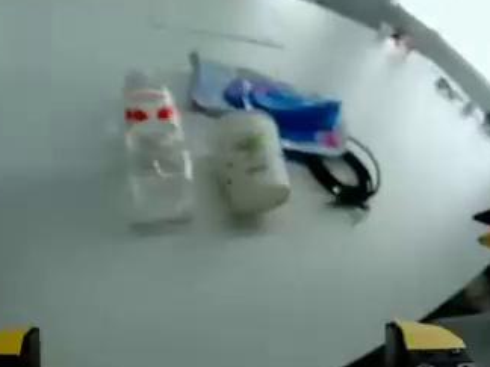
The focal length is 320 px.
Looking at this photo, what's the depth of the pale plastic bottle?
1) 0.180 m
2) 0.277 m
2
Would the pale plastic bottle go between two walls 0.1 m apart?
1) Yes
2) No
1
